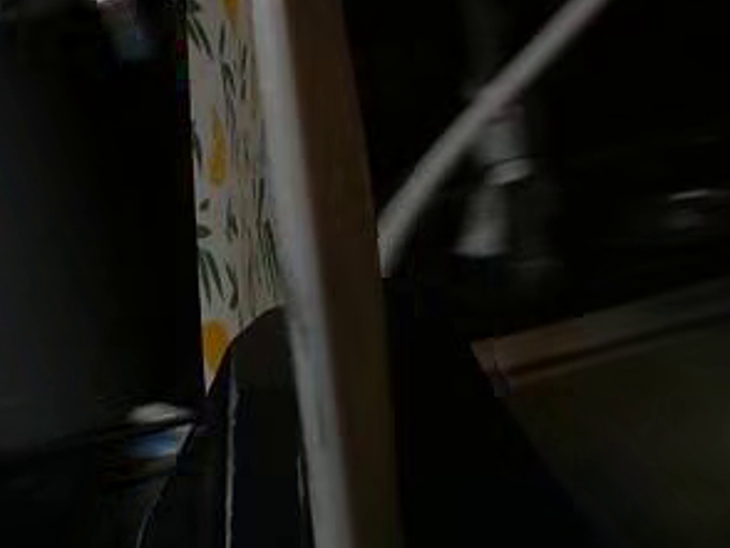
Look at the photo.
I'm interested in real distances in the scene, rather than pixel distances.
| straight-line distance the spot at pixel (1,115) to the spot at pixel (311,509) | 46.2 cm. |
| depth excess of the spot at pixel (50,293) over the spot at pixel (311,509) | 44.5 cm. |
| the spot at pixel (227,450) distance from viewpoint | 7.4 cm. |
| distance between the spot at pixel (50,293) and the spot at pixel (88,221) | 4.3 cm. |
